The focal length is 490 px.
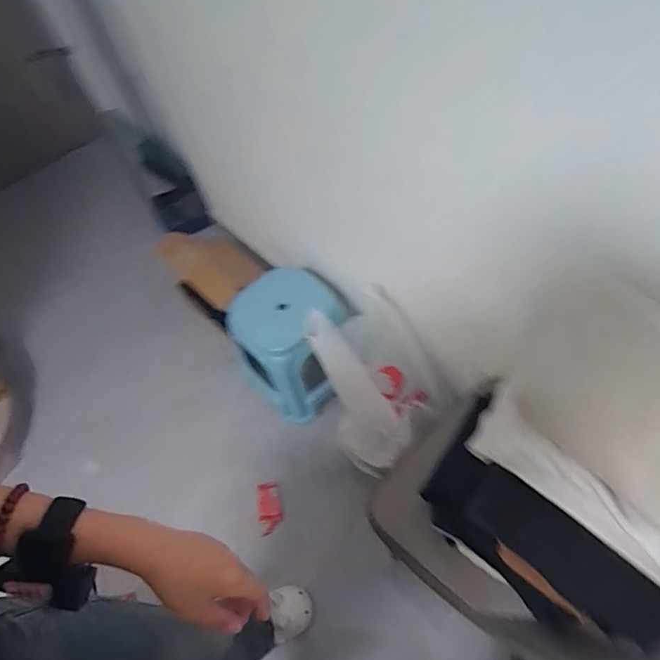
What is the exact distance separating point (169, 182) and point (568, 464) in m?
1.95

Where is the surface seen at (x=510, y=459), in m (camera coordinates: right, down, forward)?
(0.233, 0.167, 0.594)

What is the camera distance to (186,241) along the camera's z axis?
1.70 meters

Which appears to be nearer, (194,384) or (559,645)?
(559,645)

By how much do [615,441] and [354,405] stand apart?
794mm

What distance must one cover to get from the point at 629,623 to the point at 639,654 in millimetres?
37

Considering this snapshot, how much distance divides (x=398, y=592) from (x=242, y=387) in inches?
30.35

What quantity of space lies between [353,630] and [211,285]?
44.64 inches

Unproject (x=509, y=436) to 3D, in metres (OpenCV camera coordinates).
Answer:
(0.229, 0.135, 0.590)

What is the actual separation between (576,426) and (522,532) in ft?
0.56

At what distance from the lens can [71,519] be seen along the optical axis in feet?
1.27

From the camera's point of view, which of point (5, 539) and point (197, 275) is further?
point (197, 275)

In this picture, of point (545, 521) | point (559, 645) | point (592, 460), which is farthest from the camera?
point (559, 645)

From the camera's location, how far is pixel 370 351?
4.056 ft

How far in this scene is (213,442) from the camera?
5.129 feet

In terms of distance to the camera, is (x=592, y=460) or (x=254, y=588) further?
(x=592, y=460)

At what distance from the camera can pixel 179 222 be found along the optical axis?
1984 millimetres

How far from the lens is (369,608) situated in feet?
4.29

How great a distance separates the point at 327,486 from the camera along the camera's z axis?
4.405 feet

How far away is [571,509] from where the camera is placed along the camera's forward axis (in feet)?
1.73

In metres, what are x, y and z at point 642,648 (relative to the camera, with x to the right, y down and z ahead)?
(0.379, 0.386, 0.526)

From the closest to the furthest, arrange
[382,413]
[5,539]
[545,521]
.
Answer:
1. [5,539]
2. [545,521]
3. [382,413]

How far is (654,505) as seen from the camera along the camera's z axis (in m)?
0.46
